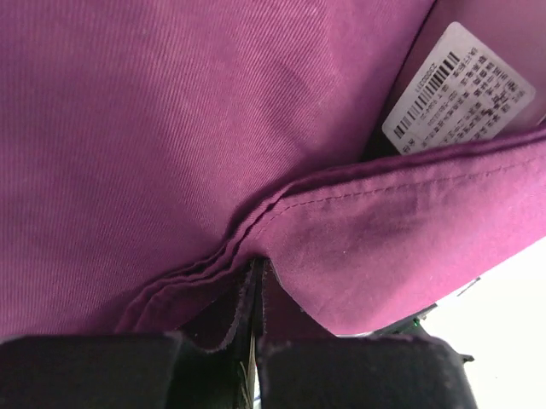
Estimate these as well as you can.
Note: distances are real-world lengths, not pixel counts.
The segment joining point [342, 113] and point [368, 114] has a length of 14 mm.
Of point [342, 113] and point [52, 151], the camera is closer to point [52, 151].
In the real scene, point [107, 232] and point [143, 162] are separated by 25 mm, point to point.
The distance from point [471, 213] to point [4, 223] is 133 mm.
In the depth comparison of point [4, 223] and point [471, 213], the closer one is point [4, 223].
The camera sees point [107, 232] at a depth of 91 mm.
